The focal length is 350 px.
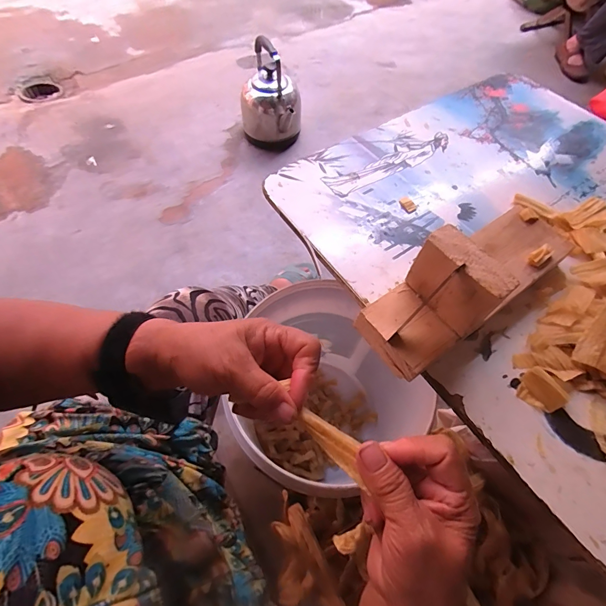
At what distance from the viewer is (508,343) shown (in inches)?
15.04

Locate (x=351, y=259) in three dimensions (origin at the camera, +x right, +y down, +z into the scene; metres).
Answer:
(0.061, -0.054, 0.436)

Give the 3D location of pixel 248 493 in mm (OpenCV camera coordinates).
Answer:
(-115, 402, 734)

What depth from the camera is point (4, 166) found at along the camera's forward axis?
1168 mm

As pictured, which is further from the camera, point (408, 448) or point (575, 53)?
point (575, 53)

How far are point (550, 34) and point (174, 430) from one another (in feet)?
8.133

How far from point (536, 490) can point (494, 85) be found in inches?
26.88

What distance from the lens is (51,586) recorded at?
0.606 ft

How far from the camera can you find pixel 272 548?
0.677 meters

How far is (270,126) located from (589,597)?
1406mm

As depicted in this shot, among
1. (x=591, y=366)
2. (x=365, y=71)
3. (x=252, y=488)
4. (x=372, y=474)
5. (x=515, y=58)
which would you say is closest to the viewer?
(x=372, y=474)

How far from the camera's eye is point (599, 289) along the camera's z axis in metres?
0.395

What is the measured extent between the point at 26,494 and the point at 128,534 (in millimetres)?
70

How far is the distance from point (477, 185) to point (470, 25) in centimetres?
195.8

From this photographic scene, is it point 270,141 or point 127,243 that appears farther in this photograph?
point 270,141

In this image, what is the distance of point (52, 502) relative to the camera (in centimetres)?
22.1

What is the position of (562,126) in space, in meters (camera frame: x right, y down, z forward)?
(0.438, -0.298, 0.587)

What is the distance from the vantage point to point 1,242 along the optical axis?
3.396 feet

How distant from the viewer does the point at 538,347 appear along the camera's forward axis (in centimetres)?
37.2

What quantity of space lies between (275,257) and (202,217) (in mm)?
285

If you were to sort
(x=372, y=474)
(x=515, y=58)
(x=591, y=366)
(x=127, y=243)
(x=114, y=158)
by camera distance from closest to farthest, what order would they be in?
(x=372, y=474), (x=591, y=366), (x=127, y=243), (x=114, y=158), (x=515, y=58)

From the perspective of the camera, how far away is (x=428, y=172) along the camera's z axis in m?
0.525

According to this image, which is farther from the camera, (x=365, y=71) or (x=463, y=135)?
(x=365, y=71)
